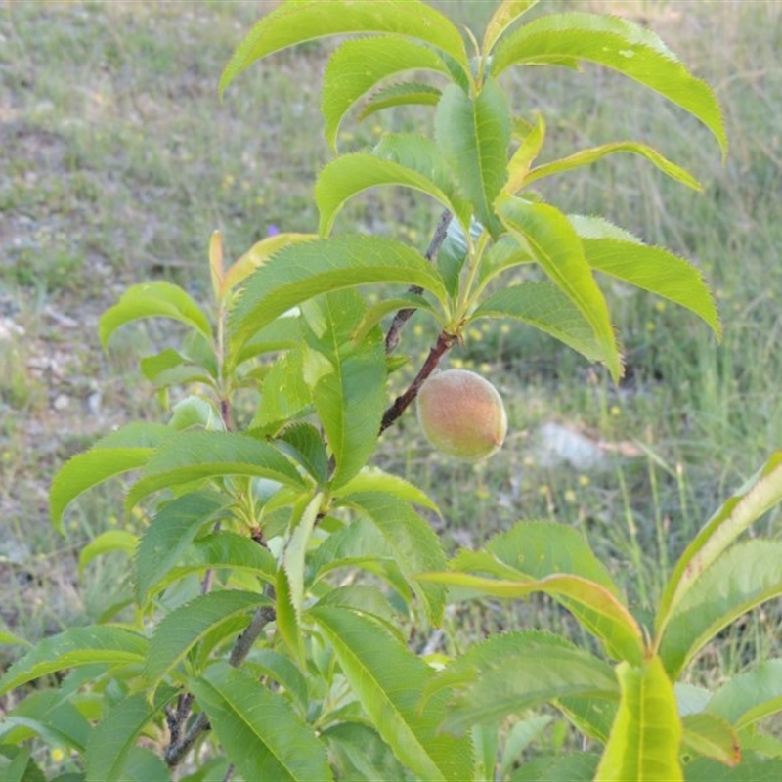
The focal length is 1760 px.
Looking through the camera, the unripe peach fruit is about 75.9 centimeters away.
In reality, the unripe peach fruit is 3.7 centimeters wide.
